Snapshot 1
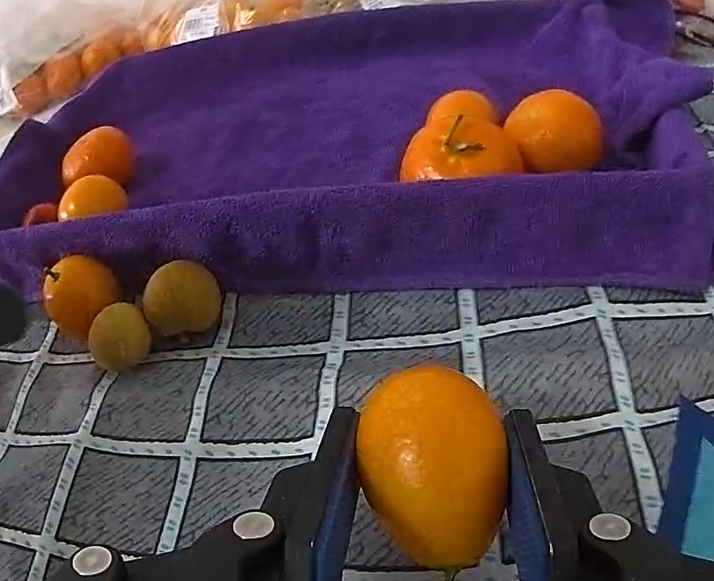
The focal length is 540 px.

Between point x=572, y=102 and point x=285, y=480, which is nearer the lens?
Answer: point x=285, y=480
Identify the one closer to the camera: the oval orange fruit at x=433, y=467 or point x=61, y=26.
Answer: the oval orange fruit at x=433, y=467
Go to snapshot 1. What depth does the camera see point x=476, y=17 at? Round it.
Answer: 30 centimeters
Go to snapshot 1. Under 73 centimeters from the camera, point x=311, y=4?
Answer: yes
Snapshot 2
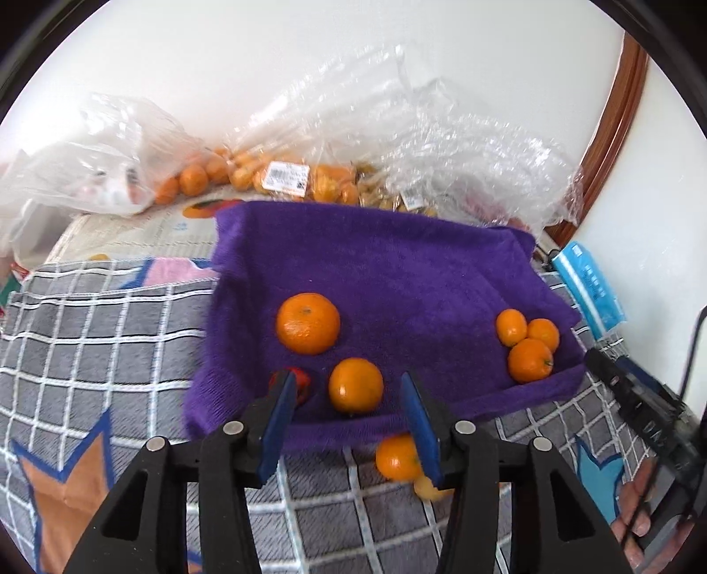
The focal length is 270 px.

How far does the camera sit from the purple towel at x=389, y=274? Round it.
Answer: 25 centimeters
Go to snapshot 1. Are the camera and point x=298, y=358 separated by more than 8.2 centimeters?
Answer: yes
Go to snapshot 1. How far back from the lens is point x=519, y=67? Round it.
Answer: 28 centimeters
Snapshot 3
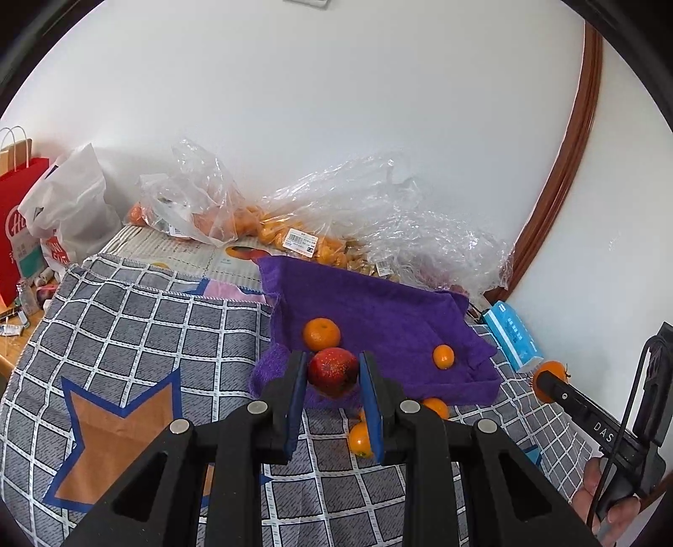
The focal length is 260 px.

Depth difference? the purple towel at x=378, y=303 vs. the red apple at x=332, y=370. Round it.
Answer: 30 centimeters
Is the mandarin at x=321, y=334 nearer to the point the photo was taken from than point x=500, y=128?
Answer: yes
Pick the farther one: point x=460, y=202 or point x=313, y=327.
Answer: point x=460, y=202
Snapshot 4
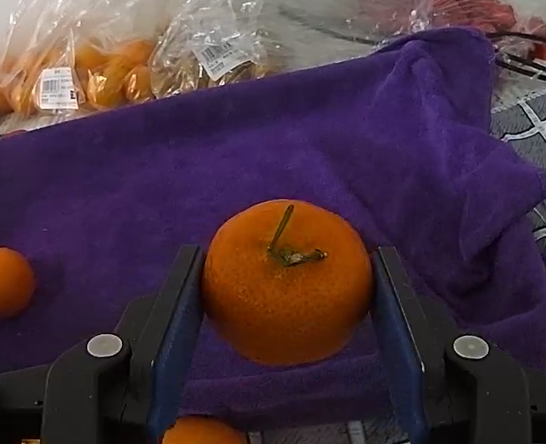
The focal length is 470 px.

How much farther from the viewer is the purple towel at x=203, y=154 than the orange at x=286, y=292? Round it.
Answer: 20 centimeters
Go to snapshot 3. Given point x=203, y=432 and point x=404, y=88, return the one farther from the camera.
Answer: point x=404, y=88
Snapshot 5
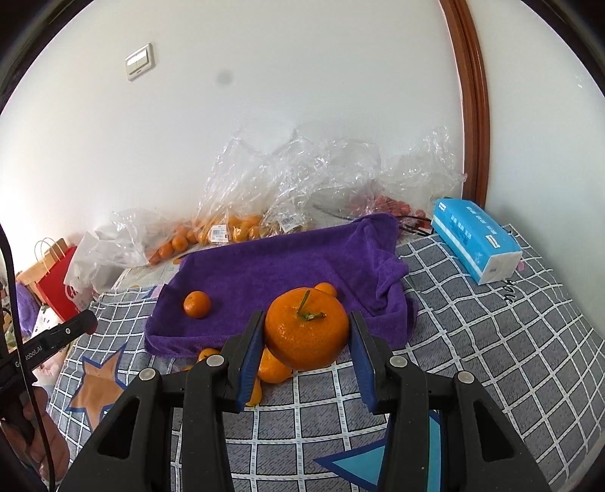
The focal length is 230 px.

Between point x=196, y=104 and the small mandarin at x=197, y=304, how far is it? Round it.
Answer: 44 centimeters
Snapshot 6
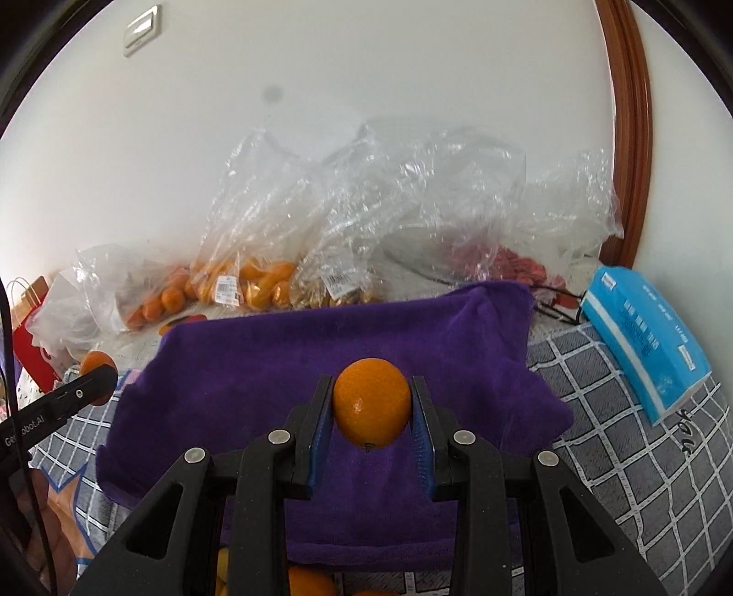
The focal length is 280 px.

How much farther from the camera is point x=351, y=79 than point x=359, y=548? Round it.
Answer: 17 centimeters
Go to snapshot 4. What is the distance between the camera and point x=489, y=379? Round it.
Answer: 7 centimeters
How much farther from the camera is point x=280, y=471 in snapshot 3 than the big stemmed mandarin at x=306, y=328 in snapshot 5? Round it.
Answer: 7 centimeters
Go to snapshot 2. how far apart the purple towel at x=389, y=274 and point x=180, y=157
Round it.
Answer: 28 centimeters
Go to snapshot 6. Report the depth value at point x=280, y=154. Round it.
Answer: 26 centimeters
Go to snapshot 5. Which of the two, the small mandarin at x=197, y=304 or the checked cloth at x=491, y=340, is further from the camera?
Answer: the small mandarin
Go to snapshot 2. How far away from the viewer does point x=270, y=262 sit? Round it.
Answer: 22 centimeters
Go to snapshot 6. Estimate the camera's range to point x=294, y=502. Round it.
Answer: 15 centimeters
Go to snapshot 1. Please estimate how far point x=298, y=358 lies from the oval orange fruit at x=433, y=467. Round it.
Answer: 9 centimeters
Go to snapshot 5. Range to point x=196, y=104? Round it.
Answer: 40 centimeters
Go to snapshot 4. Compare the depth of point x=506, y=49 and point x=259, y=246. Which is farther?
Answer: point x=506, y=49
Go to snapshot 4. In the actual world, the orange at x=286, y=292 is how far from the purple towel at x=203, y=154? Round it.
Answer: 22 centimeters
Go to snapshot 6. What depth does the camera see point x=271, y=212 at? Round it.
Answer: 32 centimeters
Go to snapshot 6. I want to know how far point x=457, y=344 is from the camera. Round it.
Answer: 23 centimeters
